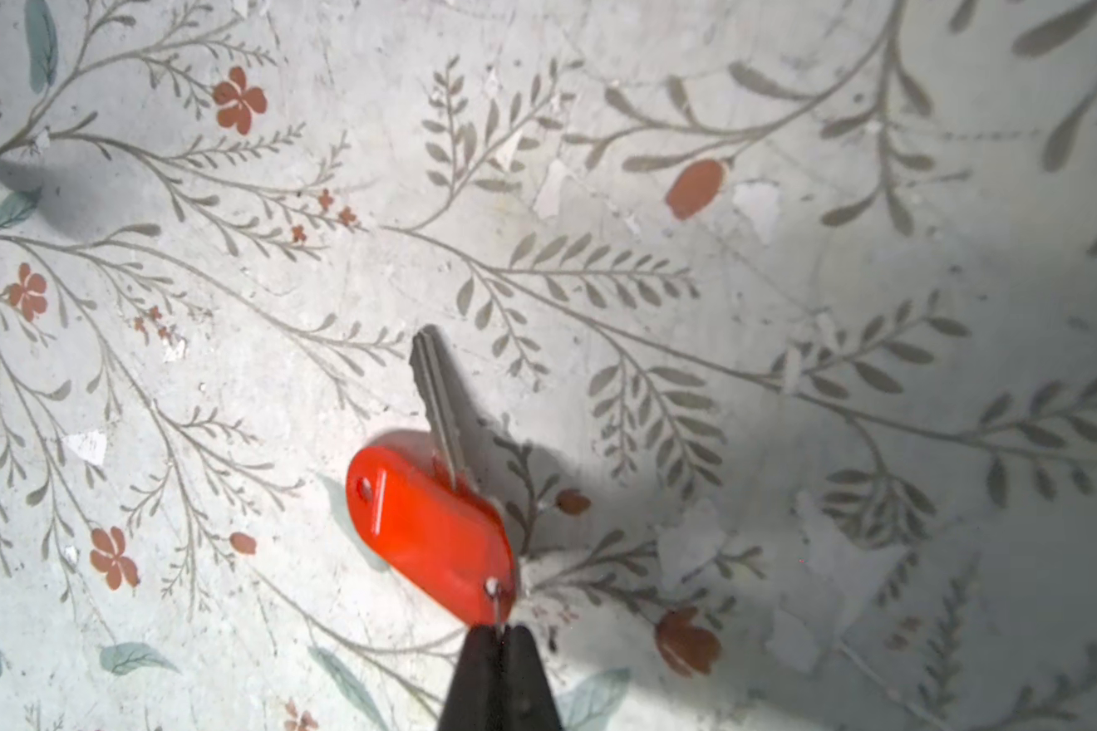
Query: Could you estimate how far the red-orange key at (434,531) is from the camera?
Result: 4.4 inches
Query: How long is the red-orange key at (434,531)?
Result: 1.7 inches
